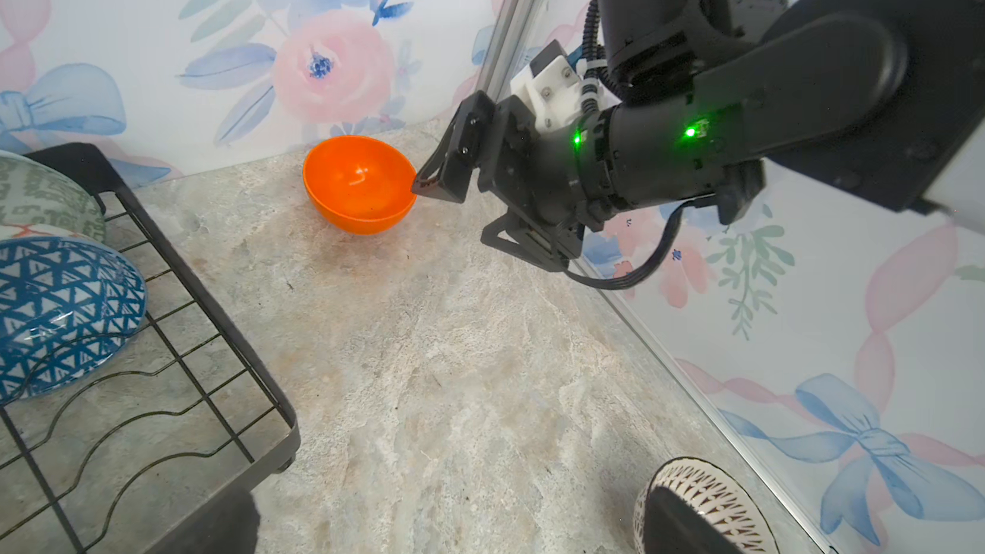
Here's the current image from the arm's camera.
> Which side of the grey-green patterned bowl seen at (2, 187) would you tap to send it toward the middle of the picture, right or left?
Left
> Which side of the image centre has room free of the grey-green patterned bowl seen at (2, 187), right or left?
Right
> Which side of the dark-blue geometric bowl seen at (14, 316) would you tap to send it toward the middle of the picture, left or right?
Left
